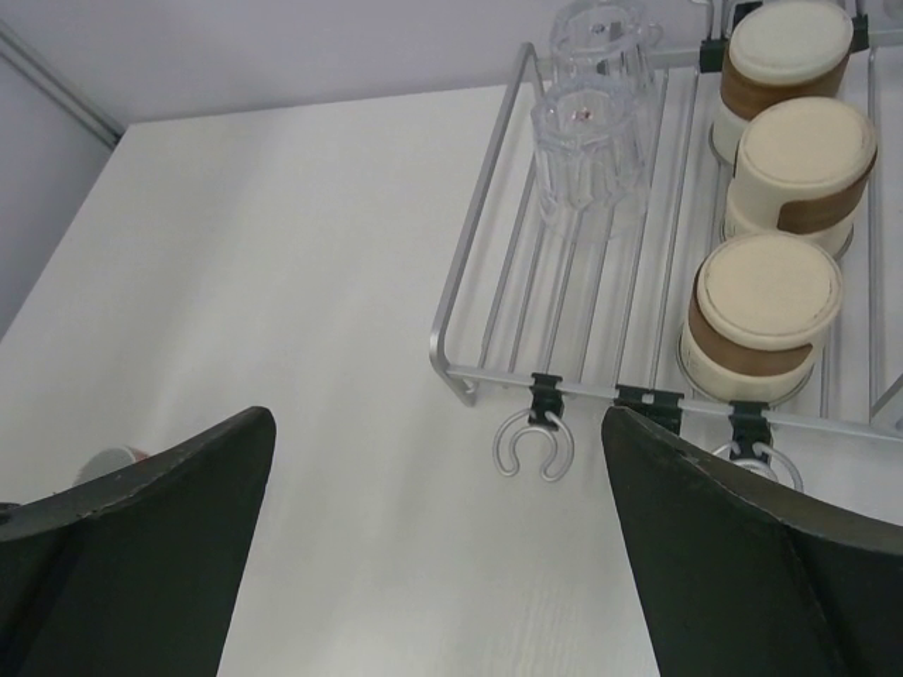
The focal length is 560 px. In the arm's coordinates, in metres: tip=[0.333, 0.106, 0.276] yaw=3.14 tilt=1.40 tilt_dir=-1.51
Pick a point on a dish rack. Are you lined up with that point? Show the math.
Dish rack: at (579, 320)
Spot straight below the gripper: (574, 559)
Gap right in the image ≈ 0.024 m
Gap up in the image ≈ 0.176 m
Image right, in the arm's axes = (cos(yaw), sin(yaw)) = (cos(3.14), sin(3.14)) = (-1.000, 0.002)
Image up, in the arm's axes = (-sin(yaw), cos(yaw)) = (-0.002, -1.000)
Move = gap right × image right + gap up × image up = 0.024 × (-1.000, 0.002) + 0.176 × (-0.002, -1.000) = (-0.024, -0.176) m
Target = tip + move = (0.333, 0.106) + (-0.024, -0.176) = (0.309, -0.070) m
Distance to move = √((-0.024)² + (-0.176)²) = 0.178 m
Lined up (within 0.02 m)? 0.178 ≥ 0.02, so no
